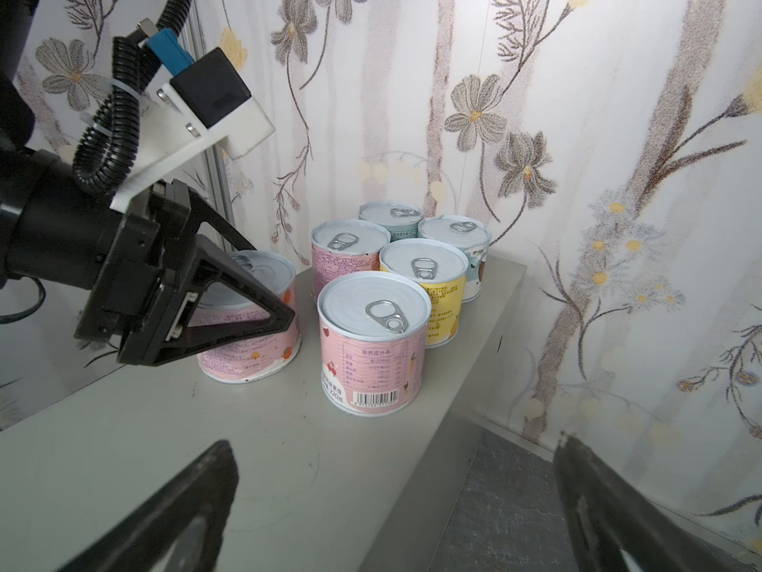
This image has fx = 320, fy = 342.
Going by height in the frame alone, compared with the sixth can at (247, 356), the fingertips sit lower.
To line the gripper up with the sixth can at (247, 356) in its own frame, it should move 99 millimeters to the left and 59 millimeters down.
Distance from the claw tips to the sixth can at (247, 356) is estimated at 162 millimeters.
